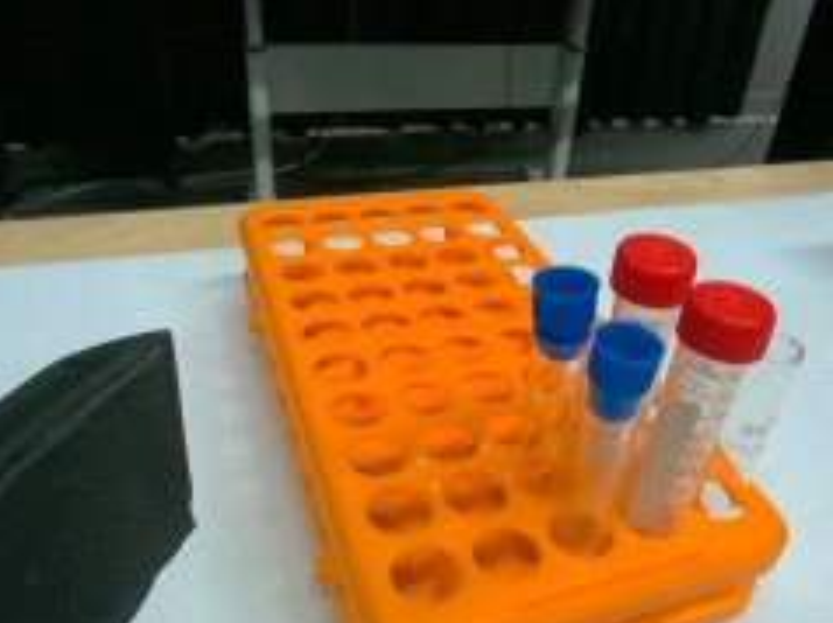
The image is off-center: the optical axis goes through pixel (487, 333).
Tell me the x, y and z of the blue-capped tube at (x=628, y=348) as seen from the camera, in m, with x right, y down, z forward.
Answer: (0.034, 0.003, 0.182)
